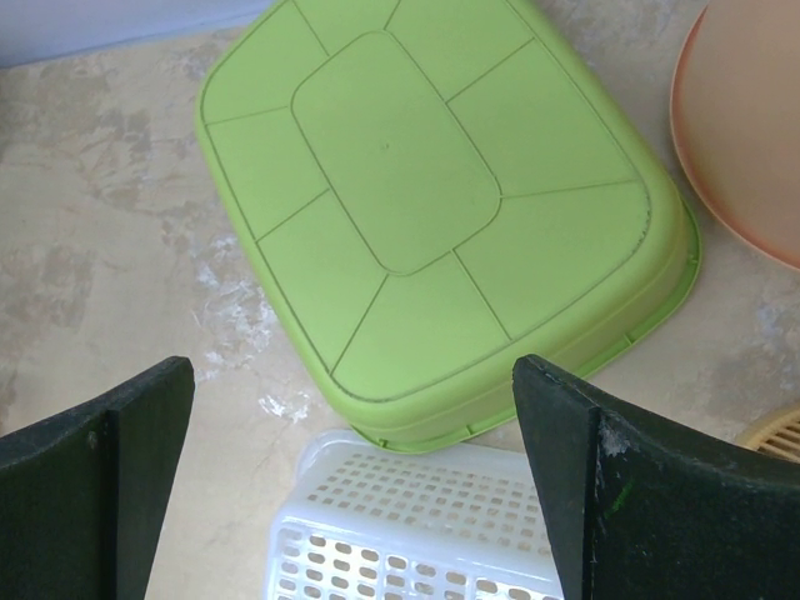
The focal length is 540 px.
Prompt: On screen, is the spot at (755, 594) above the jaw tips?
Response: no

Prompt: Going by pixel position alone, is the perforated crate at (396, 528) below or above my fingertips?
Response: below

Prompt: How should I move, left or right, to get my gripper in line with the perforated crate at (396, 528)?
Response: right

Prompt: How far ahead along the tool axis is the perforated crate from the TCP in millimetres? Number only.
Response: 9

